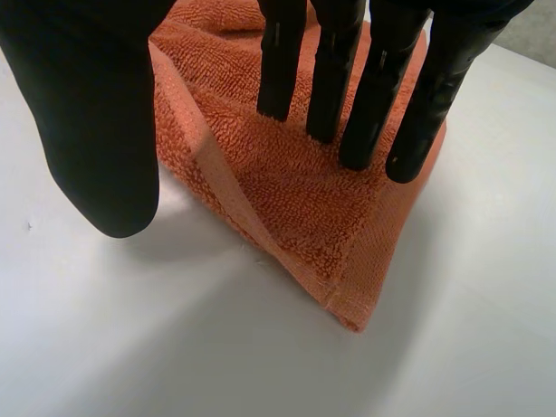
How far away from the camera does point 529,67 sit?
469 mm

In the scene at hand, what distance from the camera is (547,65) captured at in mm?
505

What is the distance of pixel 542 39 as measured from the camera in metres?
0.50

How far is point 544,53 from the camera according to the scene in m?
0.51

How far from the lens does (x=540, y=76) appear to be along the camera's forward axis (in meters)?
0.44
